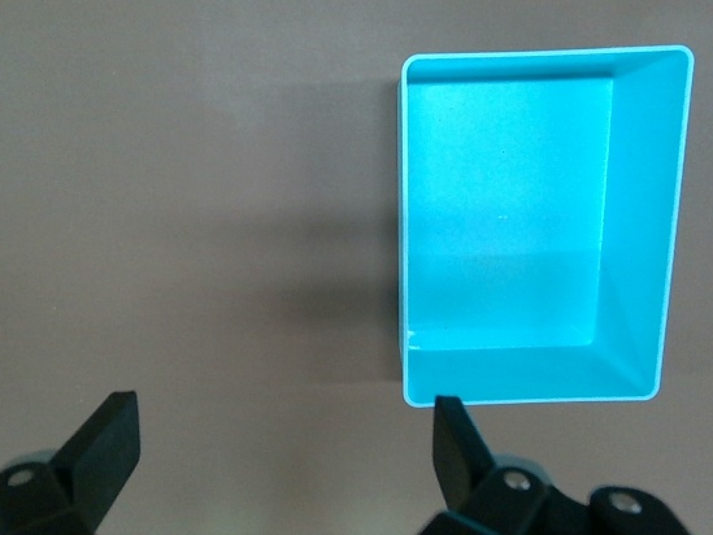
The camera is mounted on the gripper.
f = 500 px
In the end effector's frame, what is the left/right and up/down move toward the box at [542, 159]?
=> right: 24.2 cm, up: 8.7 cm
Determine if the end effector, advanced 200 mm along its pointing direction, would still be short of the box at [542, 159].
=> yes
